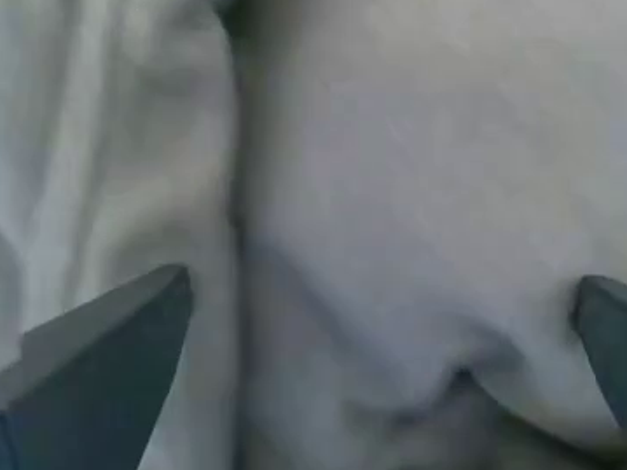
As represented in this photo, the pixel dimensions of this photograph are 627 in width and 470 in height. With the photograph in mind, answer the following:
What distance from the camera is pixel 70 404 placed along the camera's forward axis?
2.84 inches

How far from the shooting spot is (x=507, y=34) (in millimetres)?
100

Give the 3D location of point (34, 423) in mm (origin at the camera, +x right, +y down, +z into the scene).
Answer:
(-31, 21, 65)

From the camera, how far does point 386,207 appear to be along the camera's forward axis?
0.345 feet

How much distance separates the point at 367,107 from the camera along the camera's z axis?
0.339ft

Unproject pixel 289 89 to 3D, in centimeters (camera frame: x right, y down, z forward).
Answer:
(-0.5, -2.7, 10.7)

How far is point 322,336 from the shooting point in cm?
11.5

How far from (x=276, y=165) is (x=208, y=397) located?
46 millimetres

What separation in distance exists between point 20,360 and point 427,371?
0.073 metres

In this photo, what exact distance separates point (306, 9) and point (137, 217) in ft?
0.162

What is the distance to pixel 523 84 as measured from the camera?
10.1 cm

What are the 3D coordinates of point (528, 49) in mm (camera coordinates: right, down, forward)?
(39, -34, 100)

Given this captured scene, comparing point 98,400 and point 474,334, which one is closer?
point 98,400

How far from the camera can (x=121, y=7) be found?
96mm

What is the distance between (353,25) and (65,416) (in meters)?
0.078

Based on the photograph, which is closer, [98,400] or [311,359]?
[98,400]

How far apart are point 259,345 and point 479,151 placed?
2.26 inches

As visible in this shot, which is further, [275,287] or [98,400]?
[275,287]

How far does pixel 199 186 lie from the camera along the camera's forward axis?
0.335 ft

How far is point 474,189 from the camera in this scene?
0.338ft

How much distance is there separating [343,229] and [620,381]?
5.4 centimetres
